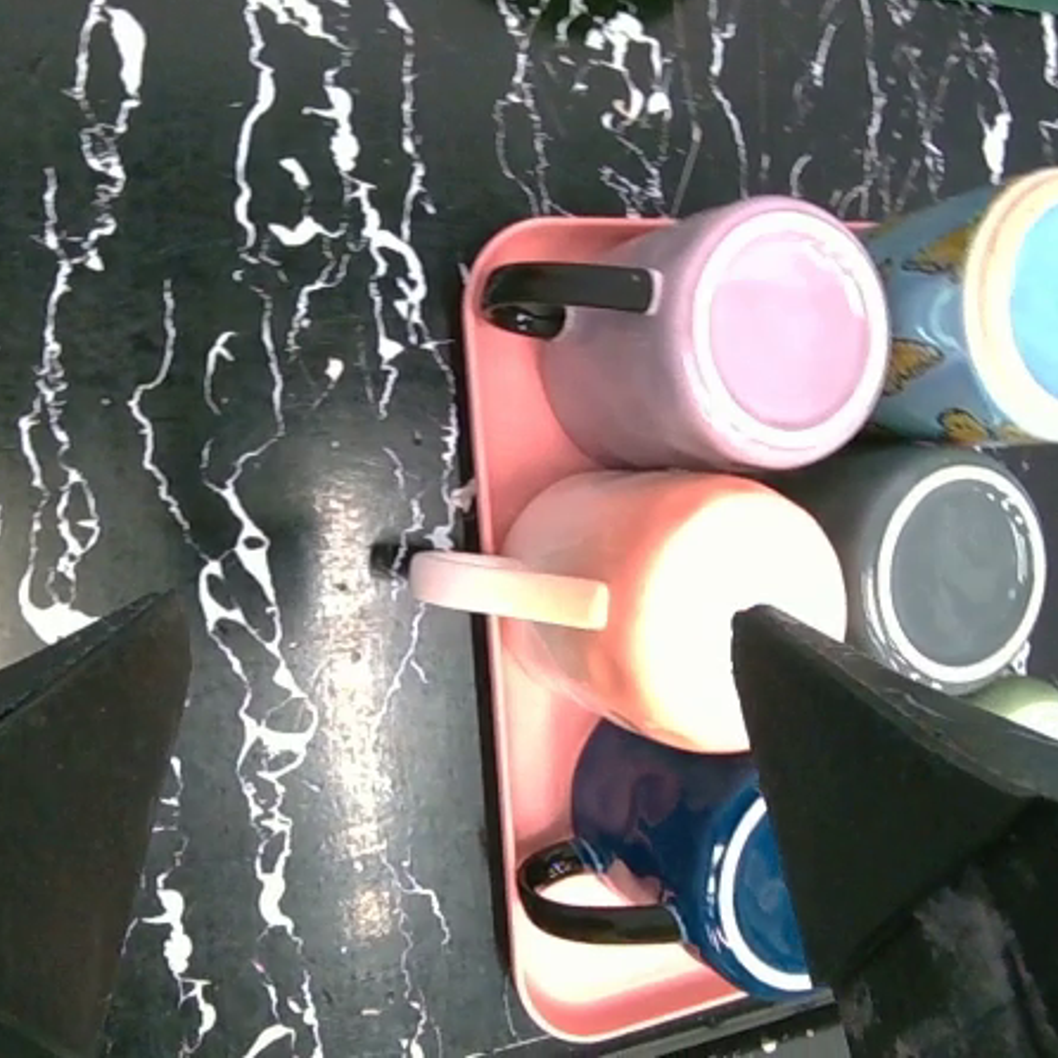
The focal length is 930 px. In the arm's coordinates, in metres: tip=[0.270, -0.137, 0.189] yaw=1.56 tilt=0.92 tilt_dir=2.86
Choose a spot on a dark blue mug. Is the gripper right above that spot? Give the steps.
Dark blue mug: pixel (672, 821)
Going straight down, the gripper lands at: (296, 552)
Gap right in the picture ~ 0.110 m
Gap up in the picture ~ -0.083 m
Picture right, in the arm's axes = (cos(yaw), sin(yaw)) = (cos(1.56), sin(1.56)) = (0.011, 1.000)
Picture up, in the arm's axes = (-sin(yaw), cos(yaw)) = (-1.000, 0.011)
Move = gap right * picture right + gap up * picture up = 0.110 * (0.011, 1.000) + (-0.083) * (-1.000, 0.011) = (0.084, 0.109) m
Goal = tip + move = (0.270, -0.137) + (0.084, 0.109) = (0.354, -0.028) m
Length of the move = sqrt(0.084**2 + 0.109**2) = 0.138 m
Lined up (within 0.02 m)? 0.138 >= 0.02, so no
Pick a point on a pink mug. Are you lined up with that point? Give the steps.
Pink mug: pixel (620, 577)
Going straight down, the gripper lands at: (296, 552)
Gap right in the picture ~ 0.077 m
Gap up in the picture ~ -0.002 m
Picture right, in the arm's axes = (cos(yaw), sin(yaw)) = (cos(1.56), sin(1.56)) = (0.011, 1.000)
Picture up, in the arm's axes = (-sin(yaw), cos(yaw)) = (-1.000, 0.011)
Move = gap right * picture right + gap up * picture up = 0.077 * (0.011, 1.000) + (-0.002) * (-1.000, 0.011) = (0.003, 0.077) m
Goal = tip + move = (0.270, -0.137) + (0.003, 0.077) = (0.273, -0.060) m
Length of the move = sqrt(0.003**2 + 0.077**2) = 0.077 m
Lined up (within 0.02 m)? 0.077 >= 0.02, so no
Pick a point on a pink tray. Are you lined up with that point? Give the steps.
Pink tray: pixel (587, 992)
Going straight down, the gripper lands at: (296, 552)
Gap right in the picture ~ 0.113 m
Gap up in the picture ~ -0.170 m
Picture right, in the arm's axes = (cos(yaw), sin(yaw)) = (cos(1.56), sin(1.56)) = (0.011, 1.000)
Picture up, in the arm's axes = (-sin(yaw), cos(yaw)) = (-1.000, 0.011)
Move = gap right * picture right + gap up * picture up = 0.113 * (0.011, 1.000) + (-0.170) * (-1.000, 0.011) = (0.171, 0.111) m
Goal = tip + move = (0.270, -0.137) + (0.171, 0.111) = (0.441, -0.026) m
Length of the move = sqrt(0.171**2 + 0.111**2) = 0.204 m
Lined up (within 0.02 m)? 0.204 >= 0.02, so no
